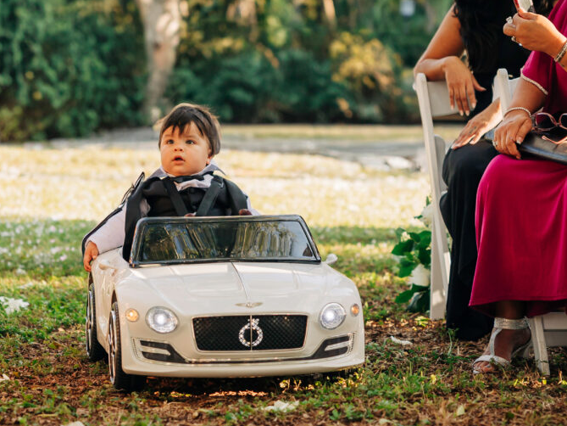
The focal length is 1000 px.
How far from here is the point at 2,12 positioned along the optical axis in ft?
75.5

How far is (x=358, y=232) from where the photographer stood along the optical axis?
9.79 m

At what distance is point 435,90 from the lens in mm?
5798

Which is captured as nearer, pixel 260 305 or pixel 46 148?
pixel 260 305

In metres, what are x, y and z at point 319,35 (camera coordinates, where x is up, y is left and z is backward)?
(5.80, -1.19, -32.74)

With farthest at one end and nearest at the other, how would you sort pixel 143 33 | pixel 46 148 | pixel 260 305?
1. pixel 143 33
2. pixel 46 148
3. pixel 260 305

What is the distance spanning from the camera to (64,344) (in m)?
5.39

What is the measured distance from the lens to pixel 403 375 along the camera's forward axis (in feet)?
15.1

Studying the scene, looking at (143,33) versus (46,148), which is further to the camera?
(143,33)

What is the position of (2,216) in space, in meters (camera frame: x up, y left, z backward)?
(-0.04, 3.01, -10.67)

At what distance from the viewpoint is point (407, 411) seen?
13.0ft

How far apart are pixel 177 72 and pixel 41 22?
6365mm

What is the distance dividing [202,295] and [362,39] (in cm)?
2878

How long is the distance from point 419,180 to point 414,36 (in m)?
20.1

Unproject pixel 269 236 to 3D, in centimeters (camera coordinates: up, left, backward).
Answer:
(-11, 7, -464)

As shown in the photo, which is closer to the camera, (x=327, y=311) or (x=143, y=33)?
(x=327, y=311)

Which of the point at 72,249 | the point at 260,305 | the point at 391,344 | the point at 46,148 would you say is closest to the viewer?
the point at 260,305

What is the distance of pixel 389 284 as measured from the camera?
7.15 meters

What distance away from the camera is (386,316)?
6.13m

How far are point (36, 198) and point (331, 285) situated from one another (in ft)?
28.2

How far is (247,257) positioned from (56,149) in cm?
1576

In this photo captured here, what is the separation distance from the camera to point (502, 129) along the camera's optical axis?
15.4ft

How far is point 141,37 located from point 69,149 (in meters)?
8.49
